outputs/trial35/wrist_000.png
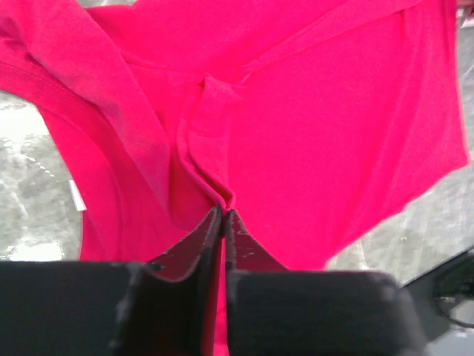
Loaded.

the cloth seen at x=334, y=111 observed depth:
0.342 meters.
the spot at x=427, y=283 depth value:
0.467 meters.
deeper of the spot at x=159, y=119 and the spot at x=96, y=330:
The spot at x=159, y=119.
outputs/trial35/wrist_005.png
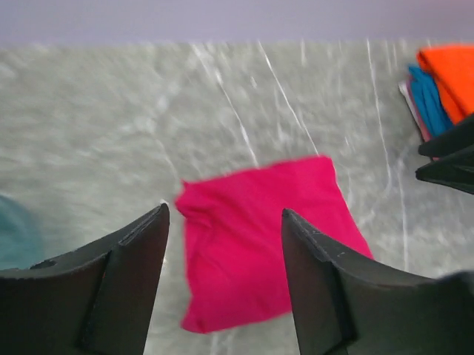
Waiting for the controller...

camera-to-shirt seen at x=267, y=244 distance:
0.373 meters.
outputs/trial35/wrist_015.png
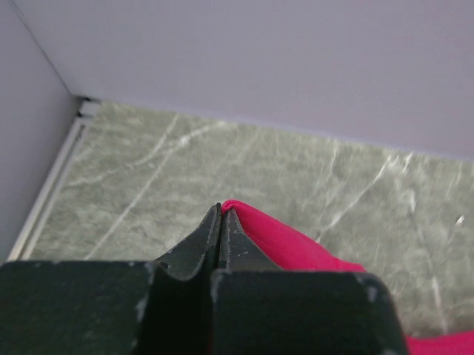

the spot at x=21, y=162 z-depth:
0.362 meters.
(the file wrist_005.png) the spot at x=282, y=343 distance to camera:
0.372 meters.
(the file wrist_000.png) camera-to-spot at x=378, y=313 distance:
0.030 meters.
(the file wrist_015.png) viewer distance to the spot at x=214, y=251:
0.090 meters.
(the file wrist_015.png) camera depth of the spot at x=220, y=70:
0.343 meters.
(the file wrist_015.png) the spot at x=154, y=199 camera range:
0.360 meters.
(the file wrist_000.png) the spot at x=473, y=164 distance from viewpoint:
0.504 meters.
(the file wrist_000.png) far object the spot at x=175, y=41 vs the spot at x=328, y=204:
The spot at x=328, y=204.
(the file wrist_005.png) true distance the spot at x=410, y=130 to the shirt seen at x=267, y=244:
0.373 meters.
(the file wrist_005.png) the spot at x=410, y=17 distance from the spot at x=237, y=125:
0.422 meters.
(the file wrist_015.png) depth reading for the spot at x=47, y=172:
0.393 meters.
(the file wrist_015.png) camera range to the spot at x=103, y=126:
0.401 meters.
